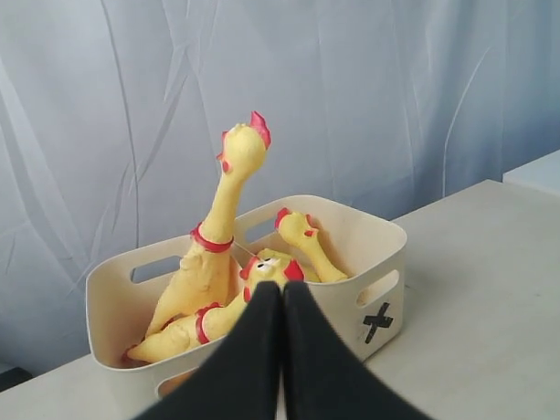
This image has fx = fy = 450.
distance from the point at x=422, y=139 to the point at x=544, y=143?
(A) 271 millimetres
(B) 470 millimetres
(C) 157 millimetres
(B)
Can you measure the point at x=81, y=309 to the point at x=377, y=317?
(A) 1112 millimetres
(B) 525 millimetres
(B)
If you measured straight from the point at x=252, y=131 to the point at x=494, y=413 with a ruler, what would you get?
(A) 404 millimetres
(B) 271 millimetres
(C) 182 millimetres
(A)
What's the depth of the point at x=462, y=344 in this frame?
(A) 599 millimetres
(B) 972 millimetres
(A)
